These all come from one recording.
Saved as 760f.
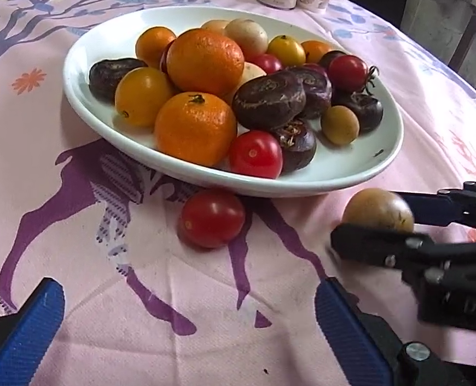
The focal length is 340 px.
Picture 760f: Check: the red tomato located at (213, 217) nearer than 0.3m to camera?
yes

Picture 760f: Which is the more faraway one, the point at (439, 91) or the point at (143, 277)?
The point at (439, 91) is deeper.

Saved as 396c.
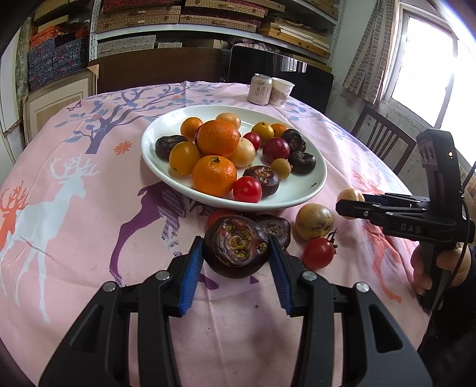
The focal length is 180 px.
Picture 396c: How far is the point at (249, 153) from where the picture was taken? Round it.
Close to 0.22m.

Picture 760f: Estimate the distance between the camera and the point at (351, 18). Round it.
I'd say 0.50m.

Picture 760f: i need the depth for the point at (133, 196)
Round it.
The depth is 0.18m.

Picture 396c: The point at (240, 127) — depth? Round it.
About 0.32m.

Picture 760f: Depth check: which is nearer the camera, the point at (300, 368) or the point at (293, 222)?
The point at (300, 368), by the look of it.

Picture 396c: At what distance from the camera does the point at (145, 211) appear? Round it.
0.17m or so.

